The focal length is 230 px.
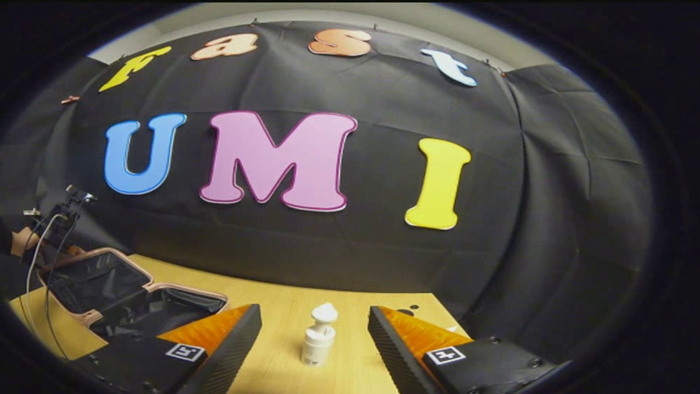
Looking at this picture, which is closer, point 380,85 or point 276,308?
point 276,308

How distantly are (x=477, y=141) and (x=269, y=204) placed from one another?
2.159 ft

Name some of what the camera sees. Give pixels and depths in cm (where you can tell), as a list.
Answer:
- small white pump bottle (319, 336): 26.5 cm
- yellow wooden table (286, 392): 20.0 cm
- opened lid (88, 279)

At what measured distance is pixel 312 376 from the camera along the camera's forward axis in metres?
0.253

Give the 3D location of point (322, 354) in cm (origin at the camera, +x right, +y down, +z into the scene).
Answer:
(-3.4, 28.3, 27.3)

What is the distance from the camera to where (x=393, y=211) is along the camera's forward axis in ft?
1.856

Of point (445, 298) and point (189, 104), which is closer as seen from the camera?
point (189, 104)

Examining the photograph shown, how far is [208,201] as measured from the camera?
0.496 metres

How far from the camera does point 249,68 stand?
51.6 cm

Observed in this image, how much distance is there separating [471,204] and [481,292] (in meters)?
0.387

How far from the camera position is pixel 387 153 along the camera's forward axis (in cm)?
55.9

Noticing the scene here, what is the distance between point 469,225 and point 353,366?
1.760ft

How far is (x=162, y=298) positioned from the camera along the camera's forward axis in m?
0.327

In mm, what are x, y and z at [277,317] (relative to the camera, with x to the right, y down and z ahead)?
(-159, 310, 424)

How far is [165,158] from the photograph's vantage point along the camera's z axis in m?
0.469

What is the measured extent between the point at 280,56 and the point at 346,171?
0.456 meters

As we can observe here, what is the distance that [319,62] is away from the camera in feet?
1.803
